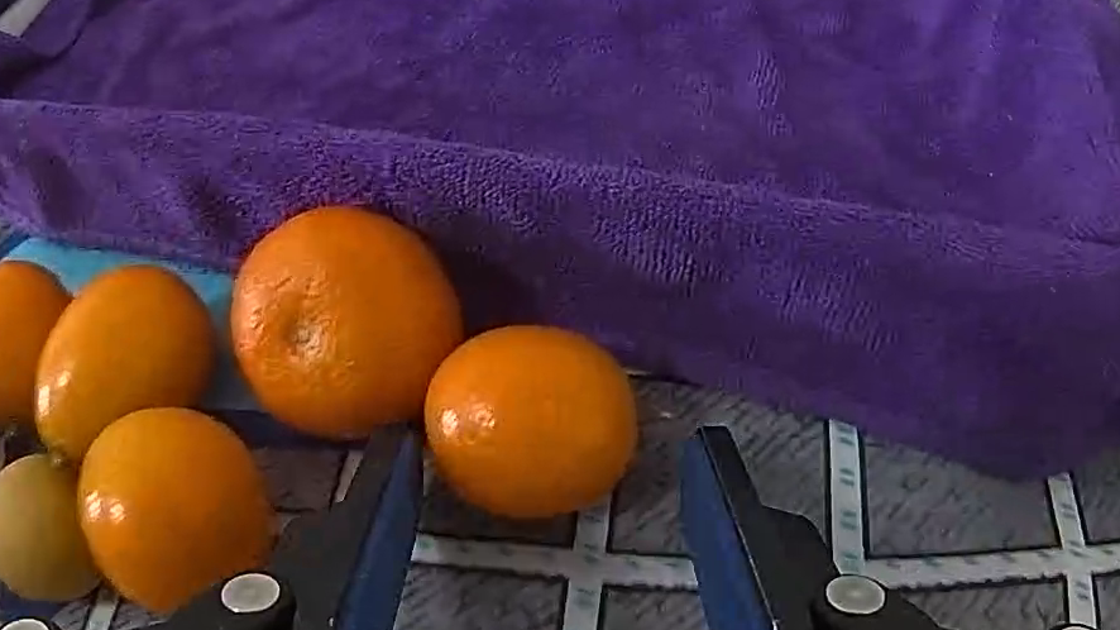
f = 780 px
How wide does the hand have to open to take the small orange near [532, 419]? 3.2 cm
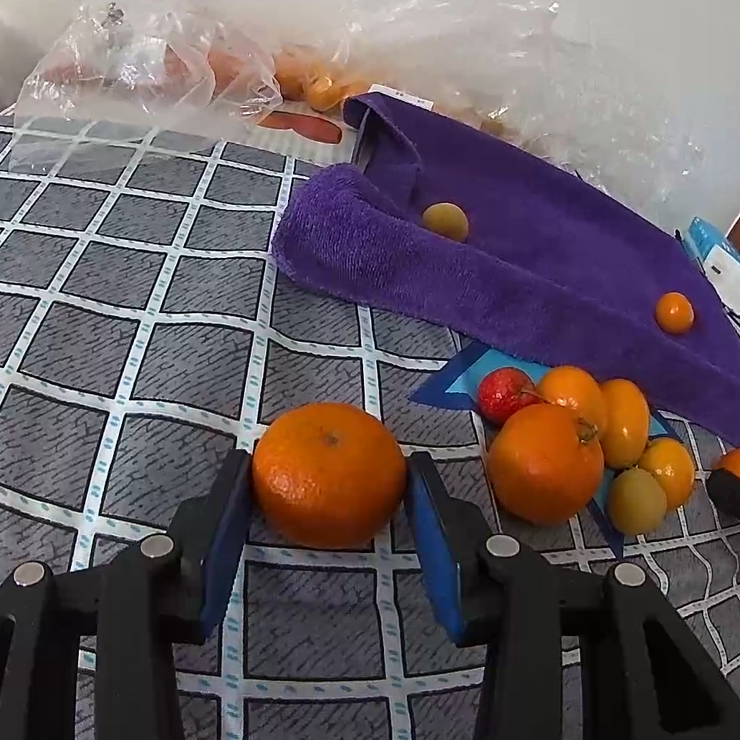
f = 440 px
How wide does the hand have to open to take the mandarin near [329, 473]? 3.8 cm
